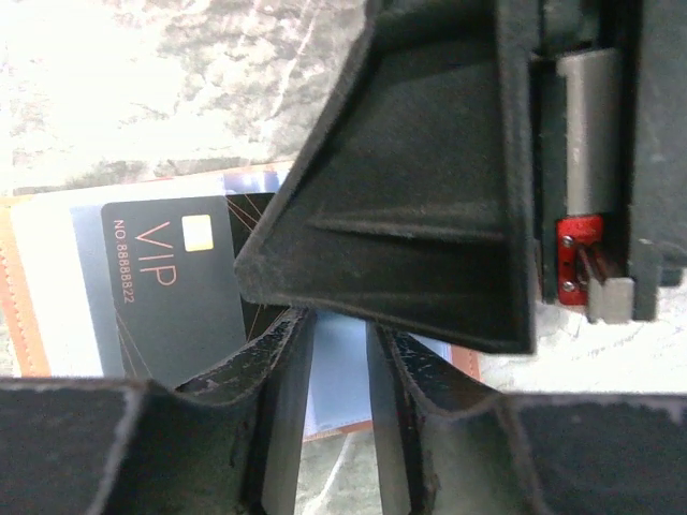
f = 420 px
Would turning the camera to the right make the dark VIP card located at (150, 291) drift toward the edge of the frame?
Yes.
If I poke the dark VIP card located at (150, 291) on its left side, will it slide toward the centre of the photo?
Yes.
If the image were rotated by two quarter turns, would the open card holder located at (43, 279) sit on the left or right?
Right.
